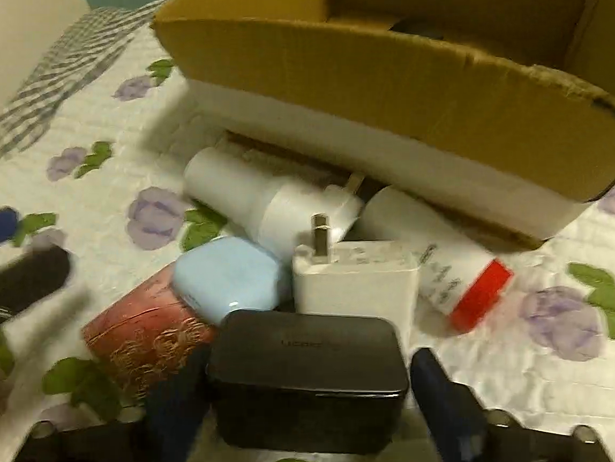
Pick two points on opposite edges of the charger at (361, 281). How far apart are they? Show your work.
Actual size ≈ 5.2 cm
Edge pixels: (293, 256), (415, 301)
Size in pixels = √((415 − 293)² + (301 − 256)²) = 130 px
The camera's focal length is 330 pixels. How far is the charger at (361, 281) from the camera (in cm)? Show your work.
Depth = focal length × actual size / size in pixels = 330 × 5.2 / 130 = 13.2 cm
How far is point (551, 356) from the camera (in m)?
0.12
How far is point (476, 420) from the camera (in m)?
0.07
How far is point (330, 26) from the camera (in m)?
0.09
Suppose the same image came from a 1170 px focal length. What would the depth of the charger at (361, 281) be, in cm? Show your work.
Depth = focal length × actual size / size in pixels = 1170 × 5.2 / 130 = 46.8 cm
